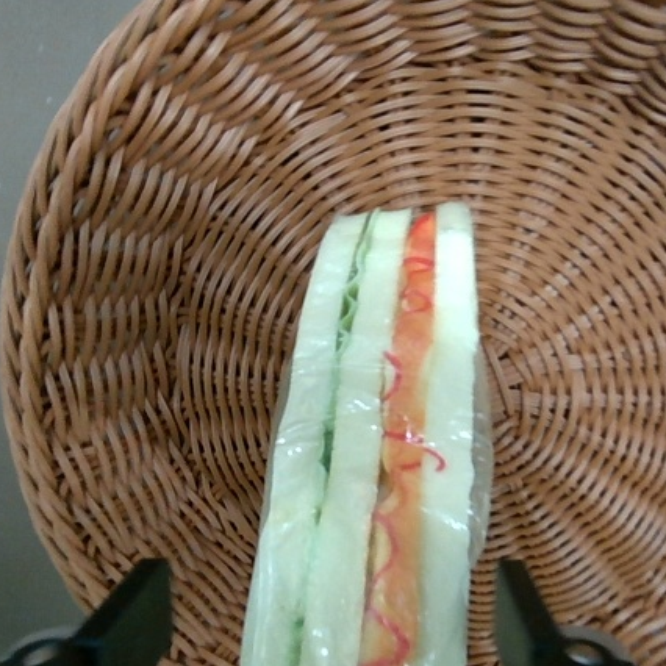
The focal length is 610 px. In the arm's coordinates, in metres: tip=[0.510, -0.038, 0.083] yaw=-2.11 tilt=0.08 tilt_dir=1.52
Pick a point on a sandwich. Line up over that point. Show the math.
Sandwich: pixel (379, 497)
Spot straight below the gripper: (337, 574)
Gap right in the image: about 0.013 m
Gap up in the image: about 0.029 m
Image right, in the arm's axes = (cos(yaw), sin(yaw)) = (cos(-2.11), sin(-2.11)) = (-0.513, -0.858)
Image up, in the arm's axes = (-sin(yaw), cos(yaw)) = (0.858, -0.513)
Move = gap right * image right + gap up * image up = 0.013 * (-0.513, -0.858) + 0.029 * (0.858, -0.513) = (0.018, -0.026) m
New position = tip + move = (0.510, -0.038) + (0.018, -0.026) = (0.528, -0.064) m
Length of the move = sqrt(0.018^2 + (-0.026)^2) = 0.032 m
Lined up to begin with (within 0.02 m)? 0.032 >= 0.02, so no
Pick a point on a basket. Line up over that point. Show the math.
Basket: pixel (658, 390)
Spot straight below the gripper: (337, 574)
Gap right in the image: about 0.107 m
Gap up in the image: about 0.036 m
Image right, in the arm's axes = (cos(yaw), sin(yaw)) = (cos(-2.11), sin(-2.11)) = (-0.513, -0.858)
Image up, in the arm's axes = (-sin(yaw), cos(yaw)) = (0.858, -0.513)
Move = gap right * image right + gap up * image up = 0.107 * (-0.513, -0.858) + 0.036 * (0.858, -0.513) = (-0.024, -0.110) m
New position = tip + move = (0.510, -0.038) + (-0.024, -0.110) = (0.486, -0.148) m
Length of the move = sqrt((-0.024)^2 + (-0.110)^2) = 0.113 m
Lined up to begin with (within 0.02 m)? 0.113 >= 0.02, so no
